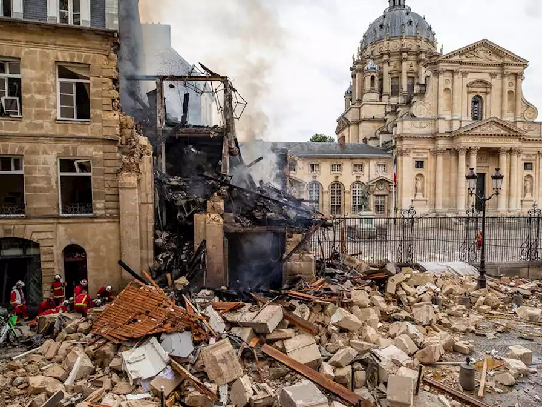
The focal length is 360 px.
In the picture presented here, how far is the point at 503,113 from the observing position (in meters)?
41.4

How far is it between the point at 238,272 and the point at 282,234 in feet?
6.70

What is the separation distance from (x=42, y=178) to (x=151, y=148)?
3.38 m

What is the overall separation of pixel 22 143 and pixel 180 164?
7.01 meters

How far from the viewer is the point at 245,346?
7.46 metres

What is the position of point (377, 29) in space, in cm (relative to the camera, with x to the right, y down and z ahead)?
(1722, -2799, 5756)

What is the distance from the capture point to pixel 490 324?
10.2m

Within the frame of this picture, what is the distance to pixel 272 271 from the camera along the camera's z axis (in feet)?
39.8

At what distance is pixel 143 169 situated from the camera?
1184 centimetres

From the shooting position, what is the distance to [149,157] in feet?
39.1

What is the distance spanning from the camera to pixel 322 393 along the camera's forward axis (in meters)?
6.26

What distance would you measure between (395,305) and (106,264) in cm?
928

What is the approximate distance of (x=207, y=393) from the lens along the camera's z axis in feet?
20.9

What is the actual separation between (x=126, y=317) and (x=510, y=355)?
8.85 m

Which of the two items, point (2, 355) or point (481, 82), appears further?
point (481, 82)

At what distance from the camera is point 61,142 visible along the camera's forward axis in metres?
11.2

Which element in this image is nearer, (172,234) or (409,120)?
(172,234)

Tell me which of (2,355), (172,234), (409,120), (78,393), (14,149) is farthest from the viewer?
(409,120)

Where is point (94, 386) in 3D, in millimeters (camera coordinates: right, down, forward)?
(-3314, 3431, 6733)

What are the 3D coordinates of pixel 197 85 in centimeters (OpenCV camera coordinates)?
(-558, -895, 2730)

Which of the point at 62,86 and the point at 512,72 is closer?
the point at 62,86

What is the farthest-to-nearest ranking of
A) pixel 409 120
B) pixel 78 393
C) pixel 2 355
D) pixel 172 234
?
pixel 409 120 → pixel 172 234 → pixel 2 355 → pixel 78 393

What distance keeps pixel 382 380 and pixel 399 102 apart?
48561 millimetres
